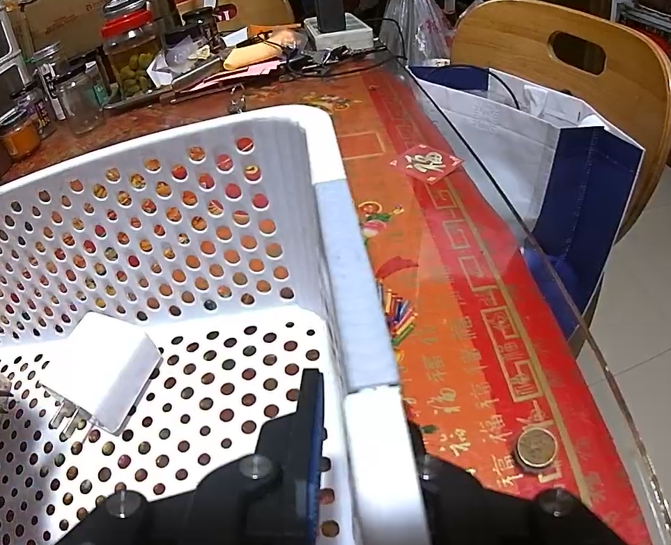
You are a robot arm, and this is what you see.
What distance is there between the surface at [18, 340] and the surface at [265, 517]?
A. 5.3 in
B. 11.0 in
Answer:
B.
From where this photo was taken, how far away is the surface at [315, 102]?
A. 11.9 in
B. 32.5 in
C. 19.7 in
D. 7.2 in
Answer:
C.
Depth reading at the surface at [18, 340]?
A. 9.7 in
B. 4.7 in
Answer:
A.
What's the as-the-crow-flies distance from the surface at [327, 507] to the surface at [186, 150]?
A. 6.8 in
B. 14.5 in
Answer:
A.
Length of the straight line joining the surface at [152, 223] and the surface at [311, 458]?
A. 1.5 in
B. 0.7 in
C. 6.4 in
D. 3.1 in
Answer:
C.
